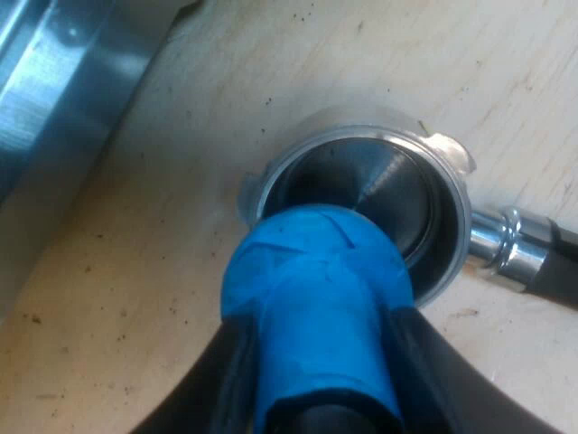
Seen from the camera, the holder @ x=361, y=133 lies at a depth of 13.6 cm.
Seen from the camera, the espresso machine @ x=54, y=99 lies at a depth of 13.9 cm.
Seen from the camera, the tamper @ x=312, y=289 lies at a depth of 11.0 cm.
